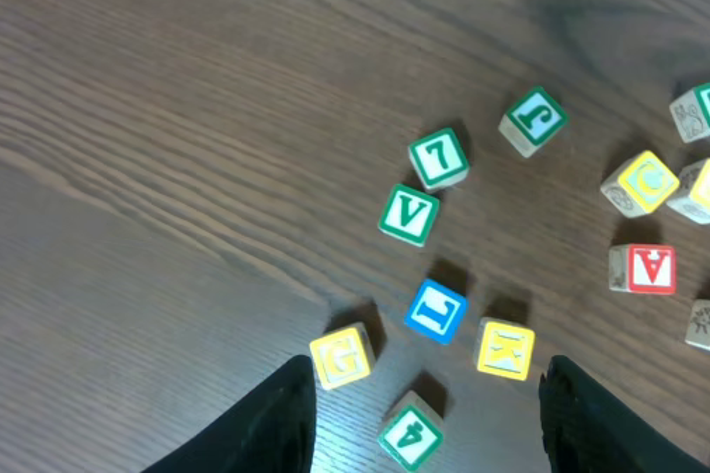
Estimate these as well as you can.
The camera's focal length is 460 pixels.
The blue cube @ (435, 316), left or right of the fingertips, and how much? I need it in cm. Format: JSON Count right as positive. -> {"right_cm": 0.7}
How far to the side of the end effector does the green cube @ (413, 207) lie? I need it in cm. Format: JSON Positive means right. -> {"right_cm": -0.7}
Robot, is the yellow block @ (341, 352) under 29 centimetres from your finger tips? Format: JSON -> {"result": true}
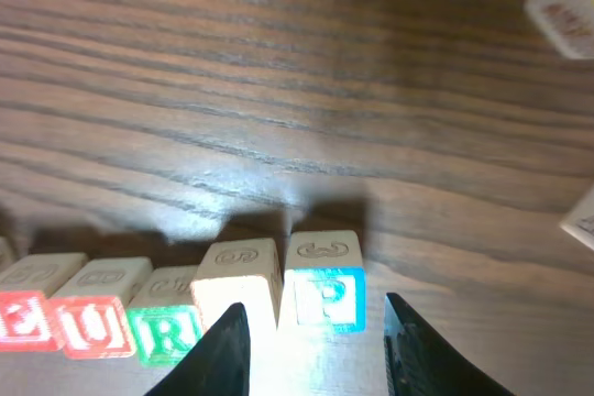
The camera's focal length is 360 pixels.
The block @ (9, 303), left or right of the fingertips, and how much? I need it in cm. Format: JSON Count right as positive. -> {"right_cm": -12.0}
